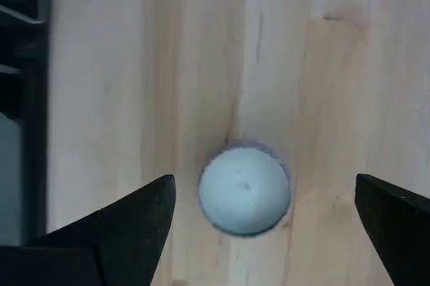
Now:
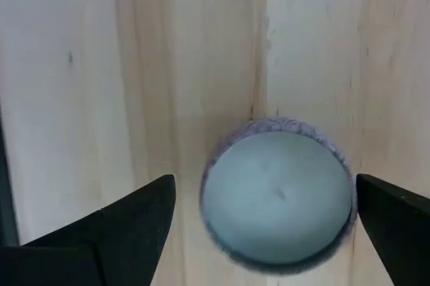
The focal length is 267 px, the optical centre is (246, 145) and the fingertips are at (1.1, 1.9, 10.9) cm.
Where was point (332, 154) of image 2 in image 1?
[279, 165]
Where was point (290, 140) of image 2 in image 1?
[254, 155]
